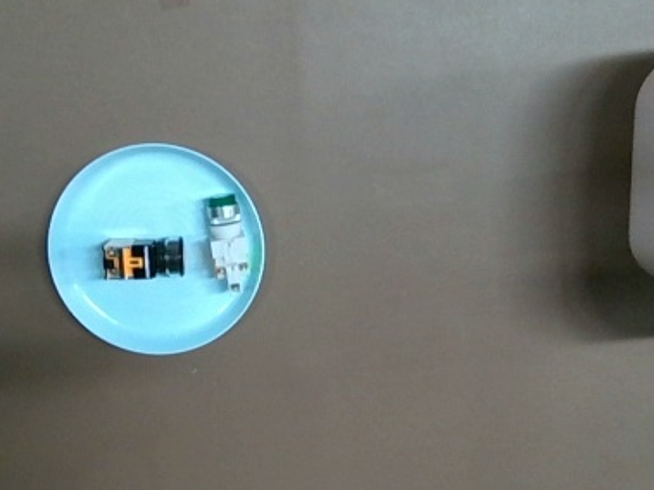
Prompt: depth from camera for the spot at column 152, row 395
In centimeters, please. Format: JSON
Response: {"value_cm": 60.2}

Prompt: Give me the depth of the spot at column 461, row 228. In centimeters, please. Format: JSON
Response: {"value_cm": 61.1}

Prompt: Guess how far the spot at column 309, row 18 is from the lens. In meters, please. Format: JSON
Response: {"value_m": 0.553}

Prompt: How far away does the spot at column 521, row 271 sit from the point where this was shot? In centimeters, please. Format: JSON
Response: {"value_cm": 62.8}

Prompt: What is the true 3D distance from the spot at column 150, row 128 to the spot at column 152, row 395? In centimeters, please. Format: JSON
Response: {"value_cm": 24.3}

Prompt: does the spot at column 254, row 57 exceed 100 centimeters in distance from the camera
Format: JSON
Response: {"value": false}

